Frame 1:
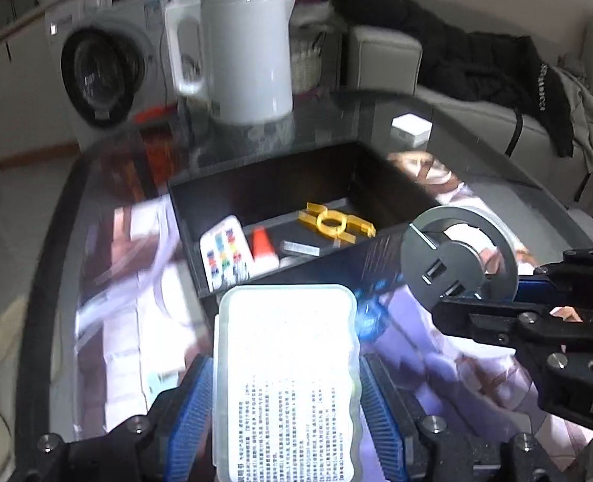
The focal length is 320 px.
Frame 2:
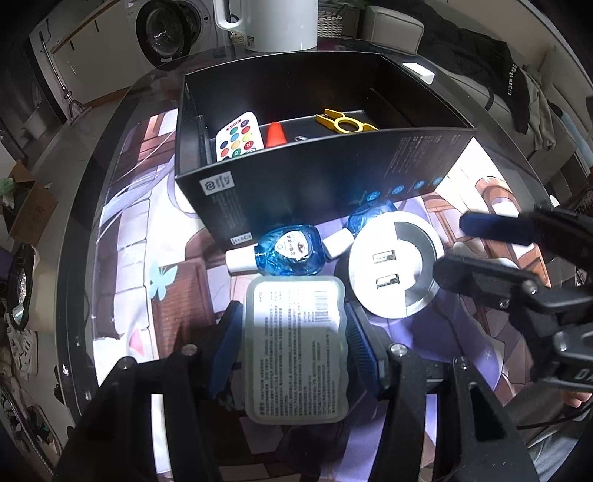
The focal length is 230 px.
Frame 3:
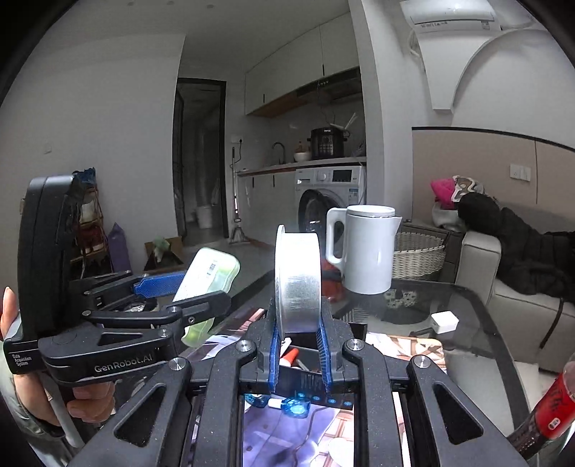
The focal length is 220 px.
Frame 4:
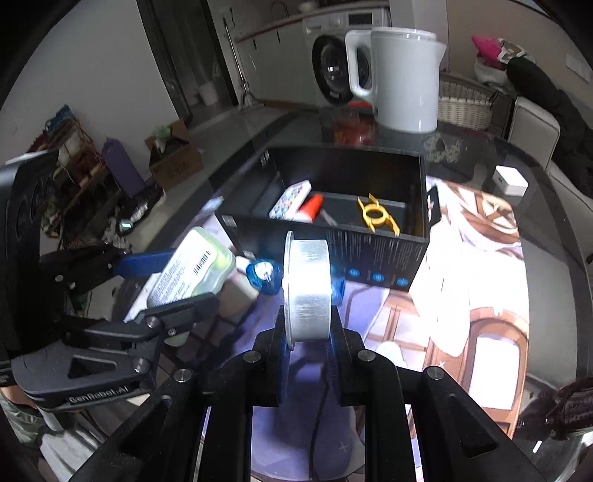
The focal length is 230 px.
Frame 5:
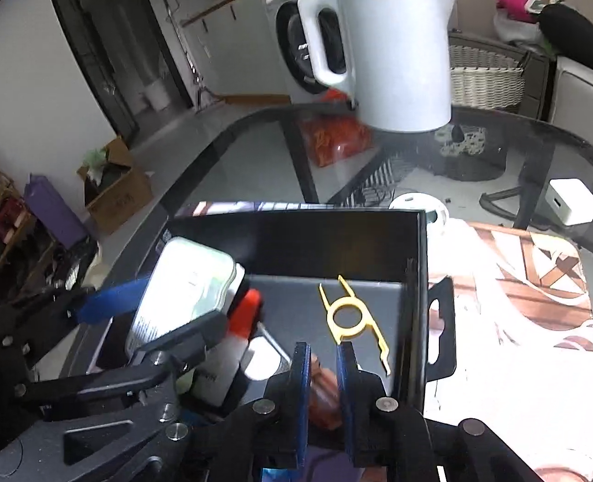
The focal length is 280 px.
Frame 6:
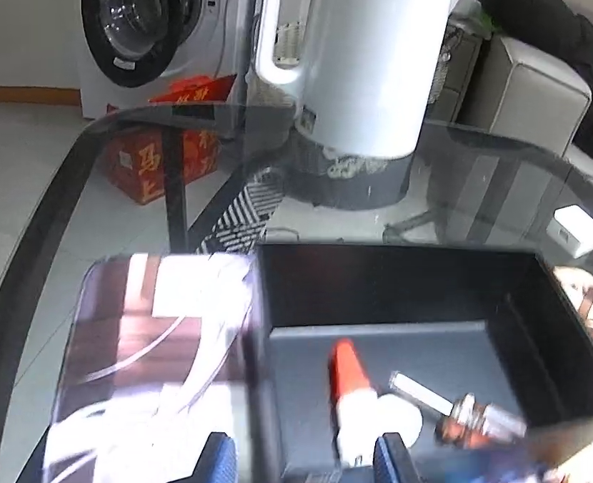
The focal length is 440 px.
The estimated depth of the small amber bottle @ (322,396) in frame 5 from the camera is 5.3in.
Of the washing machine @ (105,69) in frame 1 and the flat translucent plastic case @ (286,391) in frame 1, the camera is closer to the flat translucent plastic case.
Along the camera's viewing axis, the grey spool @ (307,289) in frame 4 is 3.6in out.
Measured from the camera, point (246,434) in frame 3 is 7.7in away.
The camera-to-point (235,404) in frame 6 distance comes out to 8.5in.
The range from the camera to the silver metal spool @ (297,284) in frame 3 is 3.7in.
